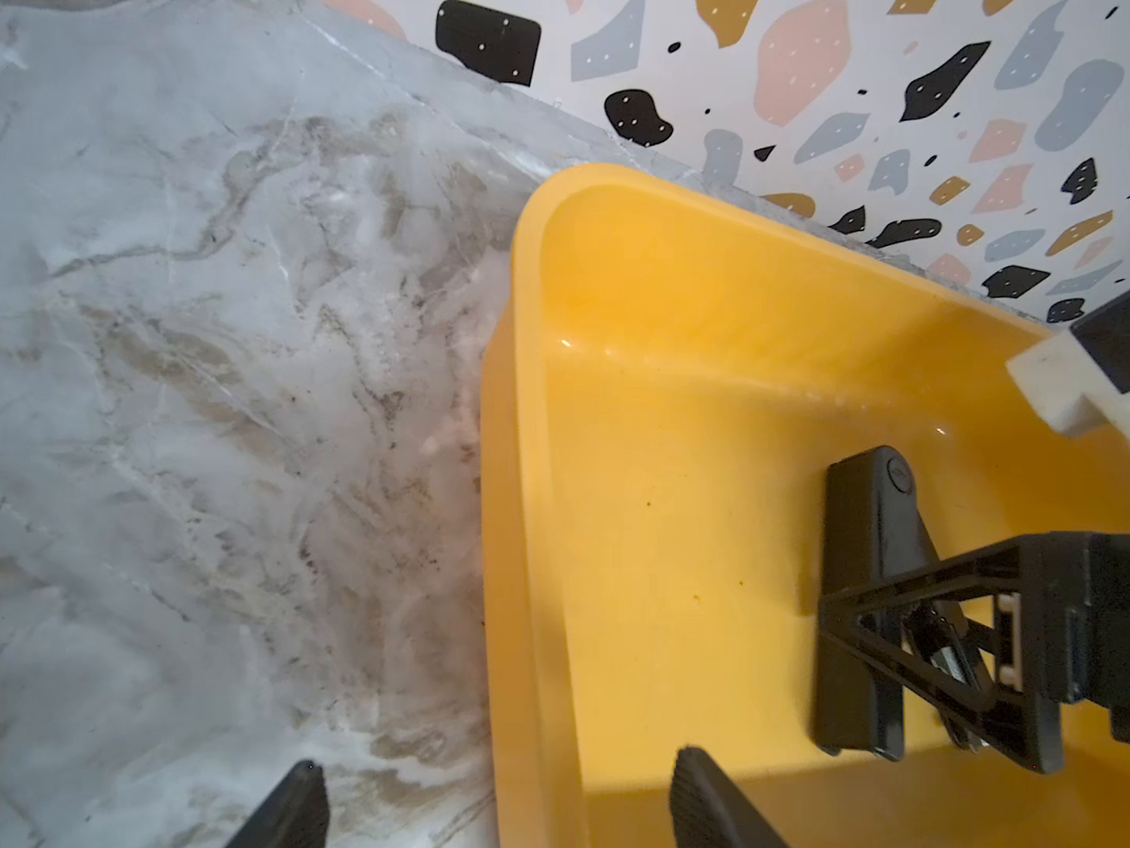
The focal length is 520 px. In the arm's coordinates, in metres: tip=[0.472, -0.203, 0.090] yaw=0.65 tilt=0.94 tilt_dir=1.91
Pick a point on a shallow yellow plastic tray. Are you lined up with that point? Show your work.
Shallow yellow plastic tray: pixel (710, 352)
Where the gripper would land, going straight down: (396, 759)
Offset right in the picture ≈ 0.124 m
Offset up in the picture ≈ 0.153 m
Picture right, in the arm's axes = (cos(yaw), sin(yaw)) = (cos(0.65), sin(0.65)) = (0.796, 0.605)
Picture up, in the arm's axes = (-sin(yaw), cos(yaw)) = (-0.605, 0.796)
Move = offset right × picture right + offset up × picture up = 0.124 × (0.796, 0.605) + 0.153 × (-0.605, 0.796) = (0.006, 0.197) m
Target = tip + move = (0.472, -0.203) + (0.006, 0.197) = (0.478, -0.006) m
Distance to move = √(0.006² + 0.197²) = 0.197 m
Lined up (within 0.02 m)? 0.197 ≥ 0.02, so no
